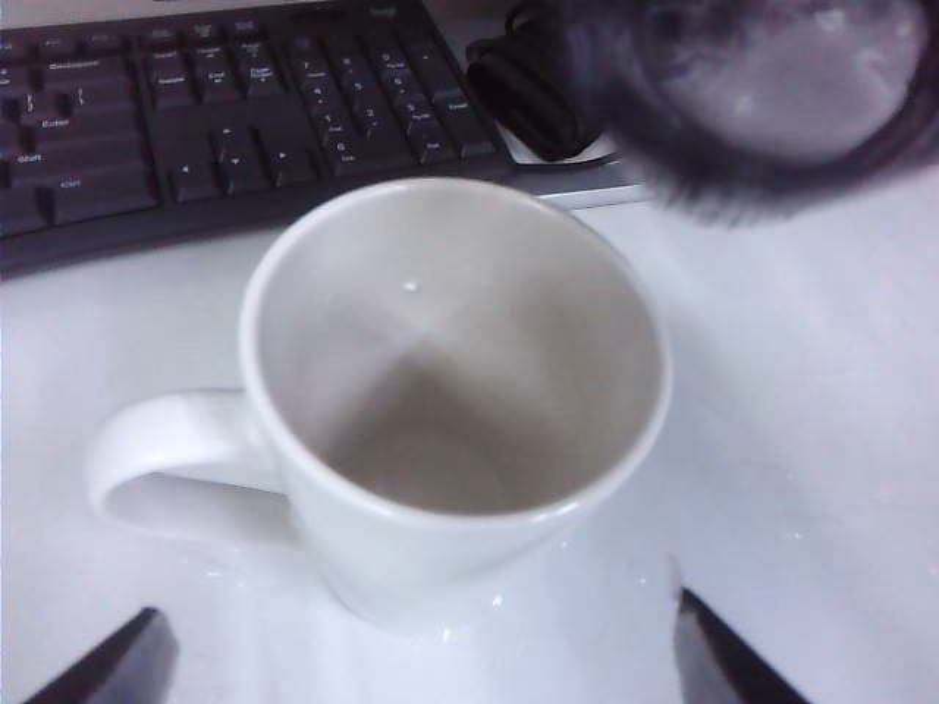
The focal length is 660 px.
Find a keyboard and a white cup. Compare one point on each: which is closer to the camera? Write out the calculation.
Keyboard: pixel (151, 131), depth ≈ 28.0 cm
White cup: pixel (458, 370), depth ≈ 20.3 cm
Depths: 20.3 < 28.0
Closer: white cup
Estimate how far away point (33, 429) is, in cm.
23.1
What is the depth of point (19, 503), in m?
0.217
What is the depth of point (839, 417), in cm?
28.9
